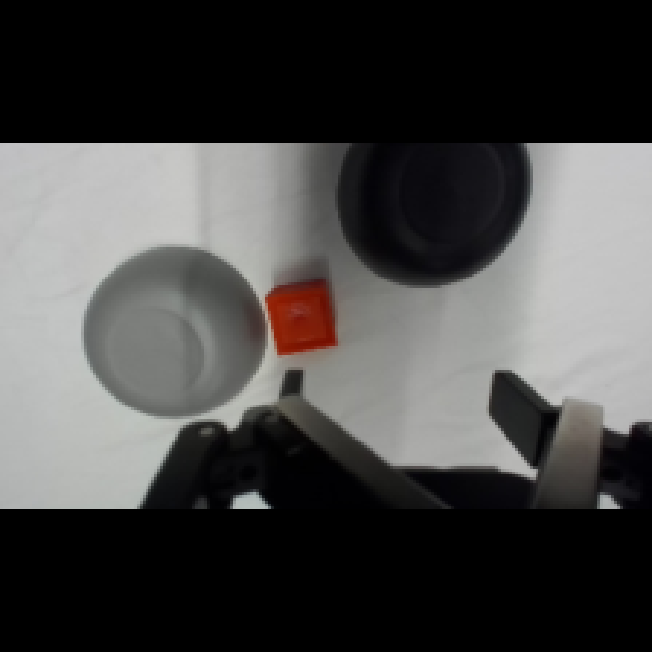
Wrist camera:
[request] For someone looking through this camera's viewfinder, is the grey bowl at [176, 333] on their right or left?
[reply] left
[request] Would you advise leaving a bigger empty area for the grey bowl at [176, 333] than for the small red cube at [301, 318] on a desk?
[reply] yes
